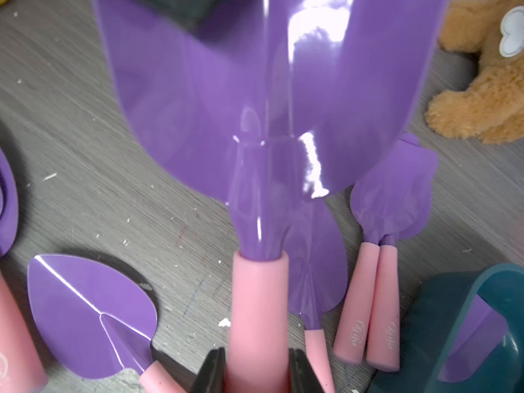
Is a leftward sweep from the image centre the one that risks meeting the purple shovel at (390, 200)?
=> no
If the gripper moved sideways into the purple shovel, which side of the gripper, right or left, would trail behind the contact, as the camera sees it?
=> left
